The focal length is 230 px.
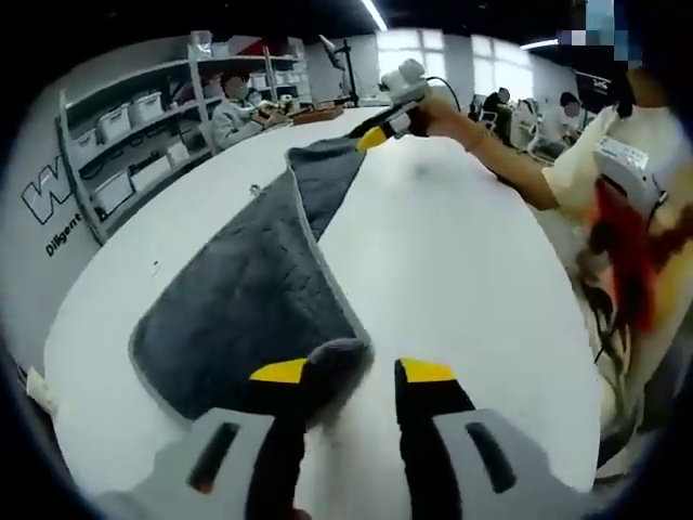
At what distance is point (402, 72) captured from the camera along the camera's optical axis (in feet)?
0.918

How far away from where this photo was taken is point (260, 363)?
0.151 metres

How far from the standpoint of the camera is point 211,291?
213mm

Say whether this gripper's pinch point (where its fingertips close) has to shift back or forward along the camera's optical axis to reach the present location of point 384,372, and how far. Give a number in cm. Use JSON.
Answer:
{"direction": "forward", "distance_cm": 2.4}

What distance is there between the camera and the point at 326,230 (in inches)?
11.20

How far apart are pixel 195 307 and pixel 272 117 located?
1418mm

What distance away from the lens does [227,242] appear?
0.282m

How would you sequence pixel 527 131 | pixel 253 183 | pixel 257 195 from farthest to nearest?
1. pixel 527 131
2. pixel 253 183
3. pixel 257 195

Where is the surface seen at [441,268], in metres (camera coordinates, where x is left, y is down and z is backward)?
(-0.089, 0.008, -0.214)

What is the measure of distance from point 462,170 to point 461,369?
39.4cm

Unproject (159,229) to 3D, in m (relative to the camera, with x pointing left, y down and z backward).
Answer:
(0.454, -0.074, -0.397)

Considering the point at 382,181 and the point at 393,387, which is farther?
the point at 382,181

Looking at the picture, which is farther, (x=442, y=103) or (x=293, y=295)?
(x=442, y=103)

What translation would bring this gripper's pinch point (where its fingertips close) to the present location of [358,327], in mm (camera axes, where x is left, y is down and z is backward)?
(-8, 2, -50)

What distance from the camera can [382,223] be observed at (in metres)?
0.281

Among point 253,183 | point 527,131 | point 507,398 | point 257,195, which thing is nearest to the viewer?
point 507,398

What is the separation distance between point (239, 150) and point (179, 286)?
916 millimetres

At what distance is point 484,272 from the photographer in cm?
20.2

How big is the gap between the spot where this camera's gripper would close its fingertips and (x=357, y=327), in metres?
0.051

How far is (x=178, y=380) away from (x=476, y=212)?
0.397 meters

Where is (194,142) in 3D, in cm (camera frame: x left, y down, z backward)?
(206.8, -155.1, -218.4)

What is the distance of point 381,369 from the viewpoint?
0.492 ft

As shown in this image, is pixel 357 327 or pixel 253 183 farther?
pixel 253 183

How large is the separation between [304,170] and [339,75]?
590.9 cm

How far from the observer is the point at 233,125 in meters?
1.244

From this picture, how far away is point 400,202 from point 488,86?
17.650ft

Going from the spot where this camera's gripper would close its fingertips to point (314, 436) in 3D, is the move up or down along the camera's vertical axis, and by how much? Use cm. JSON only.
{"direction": "down", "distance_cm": 6.5}
